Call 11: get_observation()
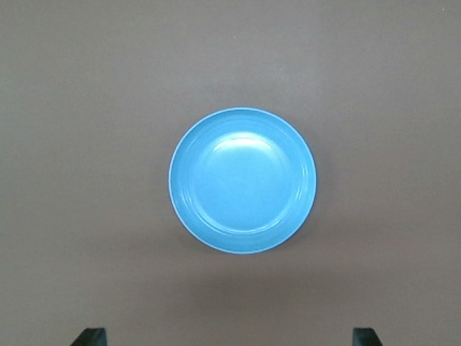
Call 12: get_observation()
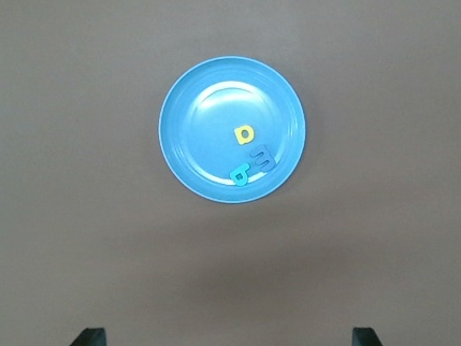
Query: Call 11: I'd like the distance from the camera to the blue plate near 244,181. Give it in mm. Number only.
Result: 575
